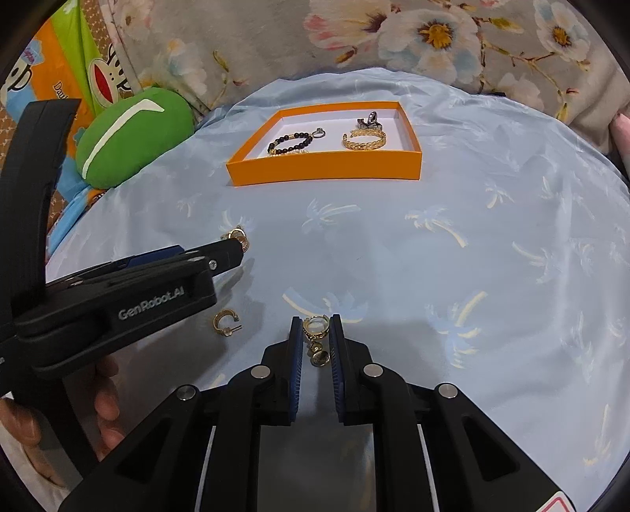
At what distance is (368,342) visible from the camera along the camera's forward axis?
0.405ft

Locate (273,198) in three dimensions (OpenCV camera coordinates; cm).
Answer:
(-4.2, -6.5, 23.1)

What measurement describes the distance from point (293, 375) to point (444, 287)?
10.8cm

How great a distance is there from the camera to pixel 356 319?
0.134 metres

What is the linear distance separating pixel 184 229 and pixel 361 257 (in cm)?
18.1

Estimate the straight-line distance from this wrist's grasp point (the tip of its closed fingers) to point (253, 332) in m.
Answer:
0.040

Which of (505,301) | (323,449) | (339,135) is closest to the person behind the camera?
(323,449)

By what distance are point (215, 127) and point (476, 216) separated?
515 millimetres

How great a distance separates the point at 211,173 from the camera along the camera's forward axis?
12.08 inches

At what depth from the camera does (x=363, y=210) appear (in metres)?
0.197

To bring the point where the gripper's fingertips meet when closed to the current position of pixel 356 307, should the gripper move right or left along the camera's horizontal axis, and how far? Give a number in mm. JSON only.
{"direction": "right", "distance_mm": 22}

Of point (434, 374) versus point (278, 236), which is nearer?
point (434, 374)

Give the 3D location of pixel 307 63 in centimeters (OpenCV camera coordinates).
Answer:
(-2.0, -43.7, 39.4)

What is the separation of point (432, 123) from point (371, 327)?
0.344m

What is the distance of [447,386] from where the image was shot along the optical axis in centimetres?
6.4

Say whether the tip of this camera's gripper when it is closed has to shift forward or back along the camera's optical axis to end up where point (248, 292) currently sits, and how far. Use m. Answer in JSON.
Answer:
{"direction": "forward", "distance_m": 0.030}

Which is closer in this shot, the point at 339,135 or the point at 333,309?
the point at 333,309

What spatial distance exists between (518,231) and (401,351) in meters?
0.151

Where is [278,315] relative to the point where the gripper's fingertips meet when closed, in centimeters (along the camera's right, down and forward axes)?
(-2.4, -0.6, 1.5)

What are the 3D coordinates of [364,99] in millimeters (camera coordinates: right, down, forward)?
(85, -295, 358)

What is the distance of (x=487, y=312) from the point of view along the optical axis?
0.389 feet

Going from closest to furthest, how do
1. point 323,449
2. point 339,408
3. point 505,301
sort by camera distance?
point 339,408 < point 323,449 < point 505,301

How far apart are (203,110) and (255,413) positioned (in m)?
0.723

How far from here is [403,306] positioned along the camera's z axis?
13.4 cm

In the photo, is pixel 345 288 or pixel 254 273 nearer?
pixel 345 288

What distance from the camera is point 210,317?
15.0cm

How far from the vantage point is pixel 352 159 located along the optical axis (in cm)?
21.5
